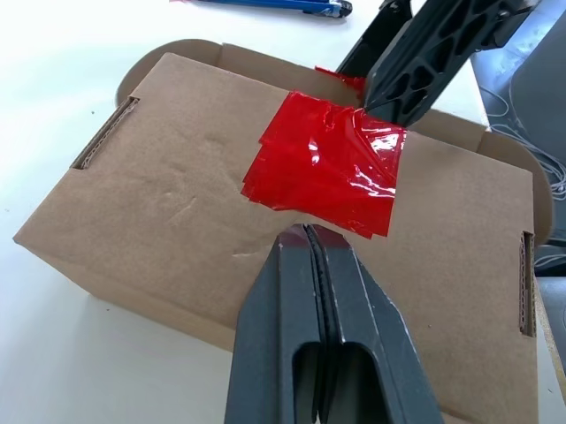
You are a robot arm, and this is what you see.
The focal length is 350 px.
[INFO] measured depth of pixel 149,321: 0.14 m
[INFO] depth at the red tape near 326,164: 0.12 m
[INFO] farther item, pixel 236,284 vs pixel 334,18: Pixel 334,18
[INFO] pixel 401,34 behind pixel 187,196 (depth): 0.02 m
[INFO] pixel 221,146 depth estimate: 0.12 m
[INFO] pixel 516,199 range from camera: 0.12 m
